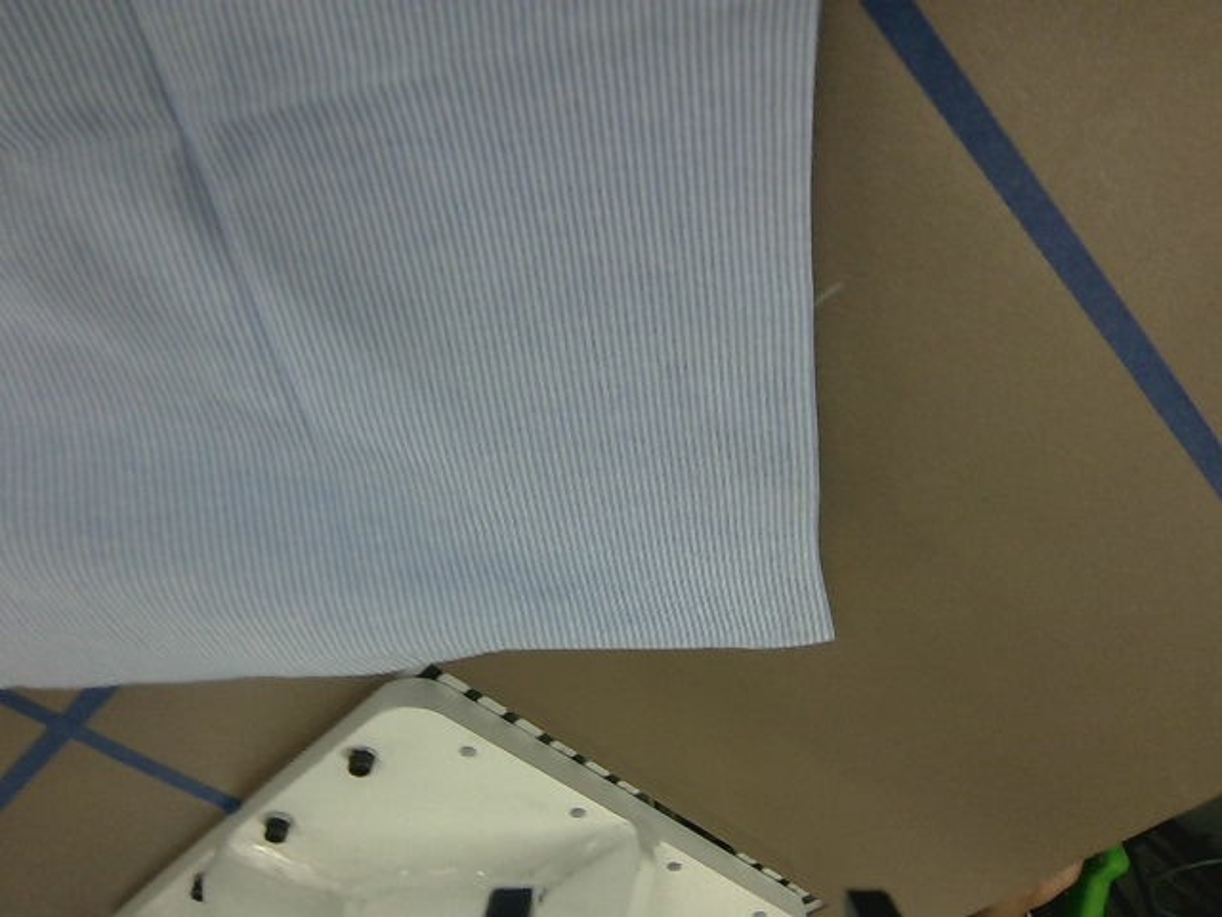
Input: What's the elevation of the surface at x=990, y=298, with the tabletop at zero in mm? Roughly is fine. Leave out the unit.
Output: 0
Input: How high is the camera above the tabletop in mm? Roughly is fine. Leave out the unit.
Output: 239
